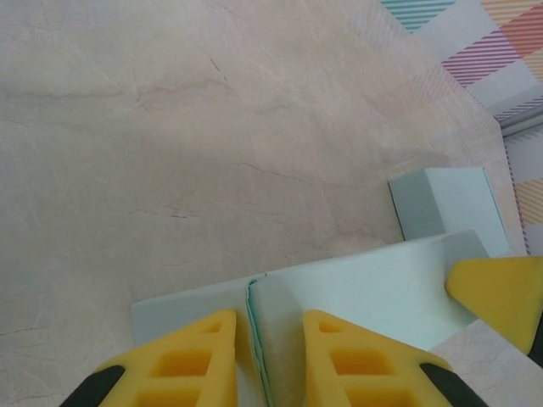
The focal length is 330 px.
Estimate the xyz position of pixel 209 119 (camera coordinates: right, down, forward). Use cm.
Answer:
(-3.8, -5.6, 21.9)

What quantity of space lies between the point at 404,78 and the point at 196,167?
341 mm

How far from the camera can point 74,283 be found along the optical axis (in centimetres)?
15.0

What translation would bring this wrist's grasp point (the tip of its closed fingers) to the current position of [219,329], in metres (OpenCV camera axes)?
(-0.012, -0.005, -0.012)

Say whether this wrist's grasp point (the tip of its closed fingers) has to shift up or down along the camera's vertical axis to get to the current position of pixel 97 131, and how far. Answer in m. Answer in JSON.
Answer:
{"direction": "up", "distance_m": 0.073}

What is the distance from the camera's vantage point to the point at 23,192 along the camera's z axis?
0.481 feet

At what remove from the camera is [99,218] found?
163 mm

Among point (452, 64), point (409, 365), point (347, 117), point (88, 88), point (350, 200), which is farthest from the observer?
point (452, 64)

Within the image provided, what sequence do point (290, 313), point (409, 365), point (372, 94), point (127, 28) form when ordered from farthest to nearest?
point (372, 94) > point (127, 28) > point (290, 313) > point (409, 365)

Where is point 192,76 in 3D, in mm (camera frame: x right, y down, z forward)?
(-49, -85, 220)

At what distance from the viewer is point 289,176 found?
0.826ft

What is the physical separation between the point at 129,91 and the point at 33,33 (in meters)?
0.050

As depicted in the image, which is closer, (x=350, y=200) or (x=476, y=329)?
(x=350, y=200)

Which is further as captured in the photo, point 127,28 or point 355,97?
point 355,97

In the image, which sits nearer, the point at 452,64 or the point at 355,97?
the point at 355,97

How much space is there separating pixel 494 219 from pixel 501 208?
19.1cm

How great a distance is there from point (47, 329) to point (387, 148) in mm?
327

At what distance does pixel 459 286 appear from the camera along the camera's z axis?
138mm

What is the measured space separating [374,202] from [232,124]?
6.24 inches

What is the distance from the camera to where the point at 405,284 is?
126 millimetres

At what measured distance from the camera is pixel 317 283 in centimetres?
10.0

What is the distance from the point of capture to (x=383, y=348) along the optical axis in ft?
0.228

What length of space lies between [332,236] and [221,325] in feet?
0.631

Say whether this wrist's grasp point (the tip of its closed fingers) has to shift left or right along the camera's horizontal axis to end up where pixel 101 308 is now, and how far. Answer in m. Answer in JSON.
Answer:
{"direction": "left", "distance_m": 0.078}

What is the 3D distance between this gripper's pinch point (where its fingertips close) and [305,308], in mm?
12

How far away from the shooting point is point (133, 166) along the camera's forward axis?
0.181 metres

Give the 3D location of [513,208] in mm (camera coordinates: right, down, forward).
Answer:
(423, 6, 565)
